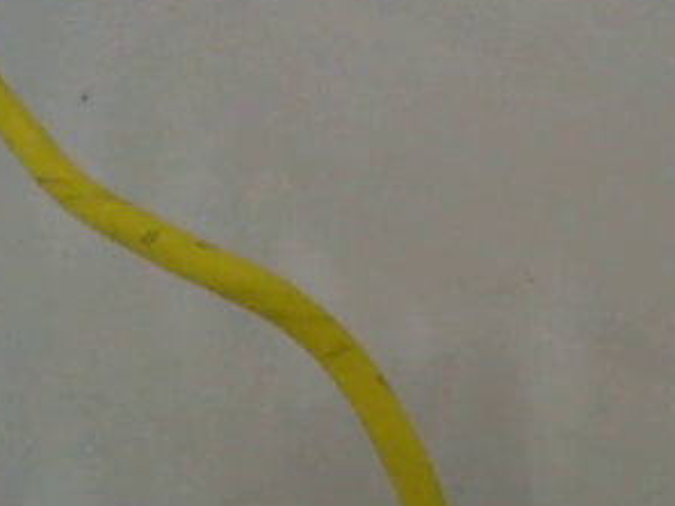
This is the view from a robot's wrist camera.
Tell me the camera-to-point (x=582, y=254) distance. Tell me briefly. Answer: Roughly 11.2 cm.
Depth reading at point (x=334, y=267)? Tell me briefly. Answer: 11.4 cm or so.
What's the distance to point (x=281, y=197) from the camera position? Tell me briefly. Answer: It's about 11.7 cm away.
